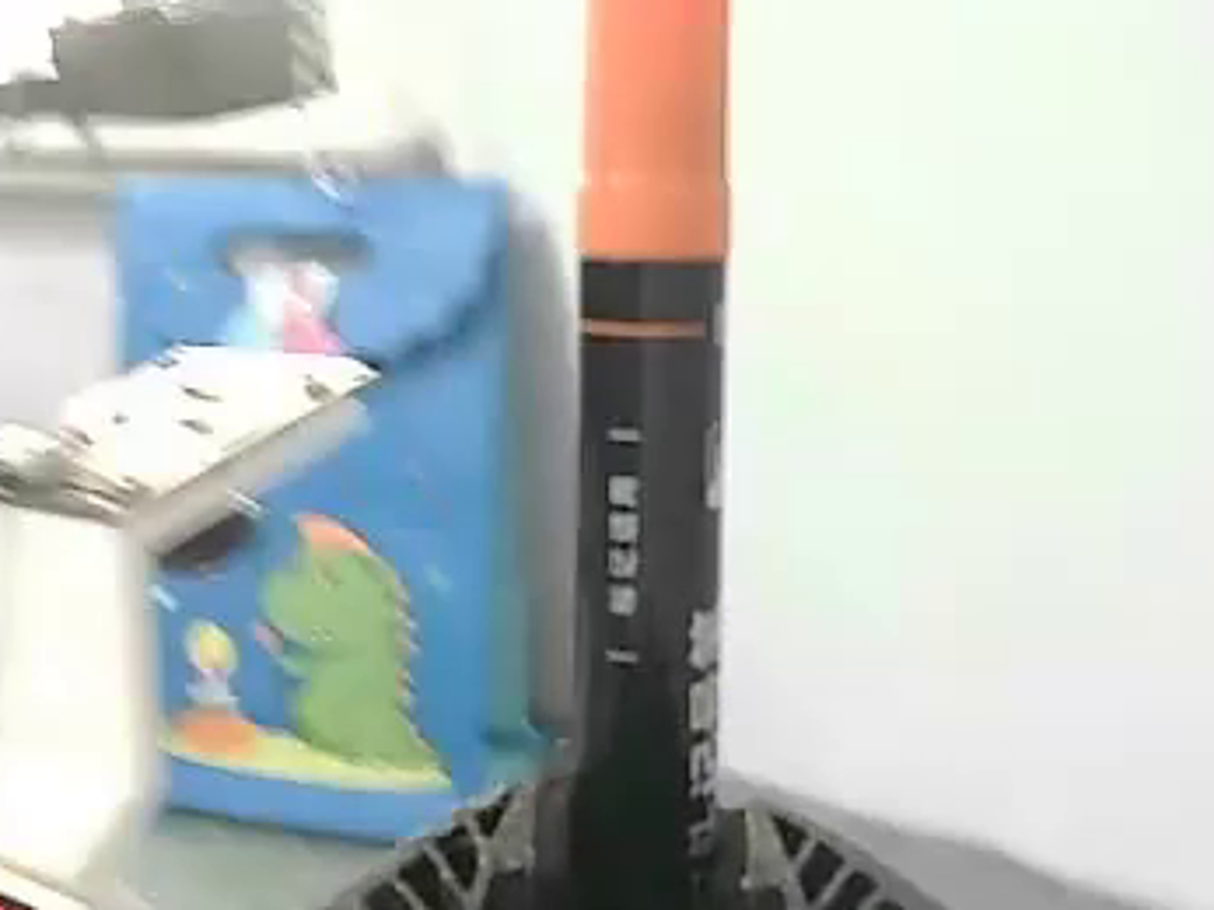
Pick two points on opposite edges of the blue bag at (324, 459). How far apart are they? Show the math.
Real span ≈ 27.1 cm
Edge pixels: (308, 184), (346, 834)
Apparent span = sqrt((346 - 308)^2 + (834 - 184)^2) = 651 px
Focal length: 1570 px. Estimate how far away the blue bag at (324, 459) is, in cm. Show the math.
Distance from the camera = focal length * real span / apparent span = 1570 * 27.1 / 651 = 65.4 cm
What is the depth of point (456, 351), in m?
0.629
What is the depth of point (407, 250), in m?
0.641
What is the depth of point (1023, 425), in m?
0.551
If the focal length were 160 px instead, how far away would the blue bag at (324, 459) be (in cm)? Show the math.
Distance from the camera = focal length * real span / apparent span = 160 * 27.1 / 651 = 6.7 cm
